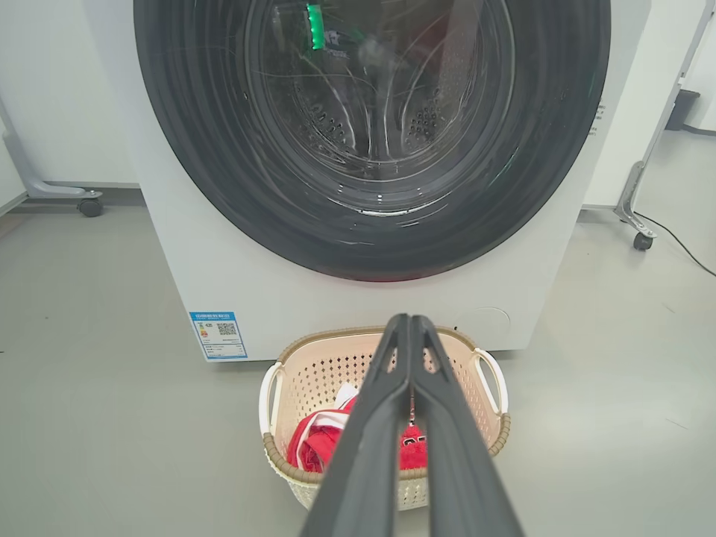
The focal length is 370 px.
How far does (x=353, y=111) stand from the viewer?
1.469 feet

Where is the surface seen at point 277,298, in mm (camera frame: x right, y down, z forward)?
(-117, 45, 561)

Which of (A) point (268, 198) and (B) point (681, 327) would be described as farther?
(B) point (681, 327)

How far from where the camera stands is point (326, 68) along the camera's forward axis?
1.377 feet

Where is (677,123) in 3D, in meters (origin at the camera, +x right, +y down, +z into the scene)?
(2.517, -1.151, 2.570)

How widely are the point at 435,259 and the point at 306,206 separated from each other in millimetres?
174

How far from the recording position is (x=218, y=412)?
581mm

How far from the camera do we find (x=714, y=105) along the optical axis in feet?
7.975

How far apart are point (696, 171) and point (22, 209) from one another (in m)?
2.794

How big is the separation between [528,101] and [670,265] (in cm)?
90.3

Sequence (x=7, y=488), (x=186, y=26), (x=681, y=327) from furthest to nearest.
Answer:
(x=681, y=327), (x=7, y=488), (x=186, y=26)

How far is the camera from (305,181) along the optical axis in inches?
18.46

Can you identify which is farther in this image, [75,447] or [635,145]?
[635,145]

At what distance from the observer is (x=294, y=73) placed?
41.8 centimetres

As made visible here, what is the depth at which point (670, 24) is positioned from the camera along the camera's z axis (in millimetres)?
801

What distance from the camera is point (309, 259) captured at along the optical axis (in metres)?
0.480

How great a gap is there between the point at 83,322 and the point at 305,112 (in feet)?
1.985

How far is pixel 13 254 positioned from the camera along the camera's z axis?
2.999ft

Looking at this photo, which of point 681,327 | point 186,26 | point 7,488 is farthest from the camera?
point 681,327

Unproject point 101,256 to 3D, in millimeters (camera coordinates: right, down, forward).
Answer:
(-591, -28, 921)

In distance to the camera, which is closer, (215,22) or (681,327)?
(215,22)

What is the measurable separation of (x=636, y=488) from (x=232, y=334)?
2.042ft

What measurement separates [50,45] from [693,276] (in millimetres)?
1639
